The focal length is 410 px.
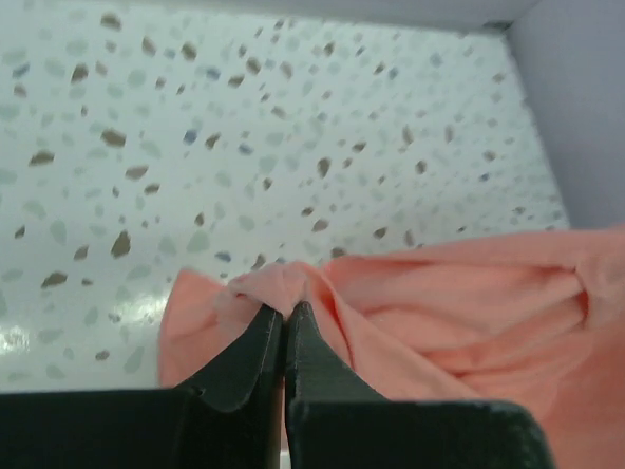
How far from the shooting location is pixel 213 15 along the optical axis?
46.2cm

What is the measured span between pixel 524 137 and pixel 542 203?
0.106 m

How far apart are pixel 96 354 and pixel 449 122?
0.508m

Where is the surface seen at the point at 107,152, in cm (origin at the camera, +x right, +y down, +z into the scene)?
(-19.0, -7.5, 37.8)

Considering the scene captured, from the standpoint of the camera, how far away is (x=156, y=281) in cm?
36.7

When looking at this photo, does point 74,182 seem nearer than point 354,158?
Yes

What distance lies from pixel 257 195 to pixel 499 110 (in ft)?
1.391

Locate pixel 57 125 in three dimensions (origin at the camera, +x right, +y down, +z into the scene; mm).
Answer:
(-229, -98, 366)

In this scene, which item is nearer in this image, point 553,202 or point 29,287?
point 29,287

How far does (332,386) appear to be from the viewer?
7.5 centimetres

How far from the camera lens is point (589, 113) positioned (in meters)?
0.628

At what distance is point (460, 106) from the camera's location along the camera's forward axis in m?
0.593

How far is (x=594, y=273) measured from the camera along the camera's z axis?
33.3 centimetres

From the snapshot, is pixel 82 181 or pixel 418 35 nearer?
pixel 82 181

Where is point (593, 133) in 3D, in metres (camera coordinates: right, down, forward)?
(0.430, -0.154, 0.626)

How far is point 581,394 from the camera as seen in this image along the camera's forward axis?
1.165ft

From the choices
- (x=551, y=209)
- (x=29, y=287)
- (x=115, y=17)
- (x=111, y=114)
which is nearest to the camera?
(x=29, y=287)

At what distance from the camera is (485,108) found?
613 millimetres

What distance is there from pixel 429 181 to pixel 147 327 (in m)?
0.374

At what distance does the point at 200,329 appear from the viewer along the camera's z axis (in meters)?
0.358

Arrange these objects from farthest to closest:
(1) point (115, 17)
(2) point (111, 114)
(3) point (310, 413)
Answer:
(1) point (115, 17) → (2) point (111, 114) → (3) point (310, 413)

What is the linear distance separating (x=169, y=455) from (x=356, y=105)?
517 mm

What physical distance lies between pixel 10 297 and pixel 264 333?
1.023 feet
